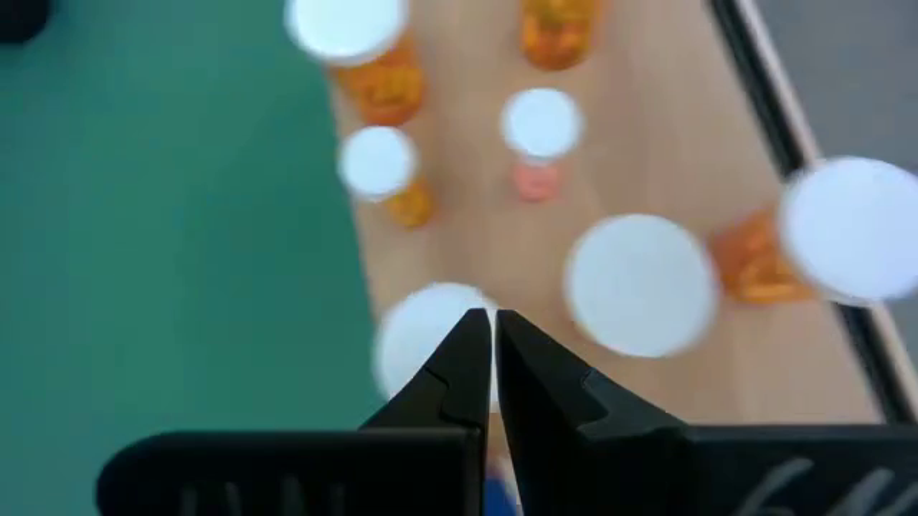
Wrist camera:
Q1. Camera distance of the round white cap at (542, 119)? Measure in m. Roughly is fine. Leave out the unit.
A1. 0.16

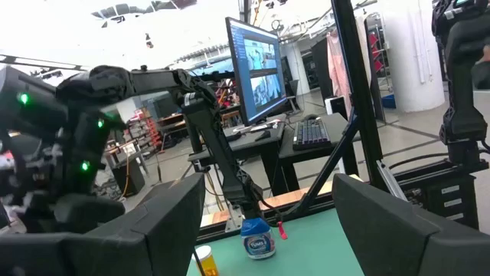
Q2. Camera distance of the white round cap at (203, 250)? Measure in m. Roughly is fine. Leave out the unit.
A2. 0.56

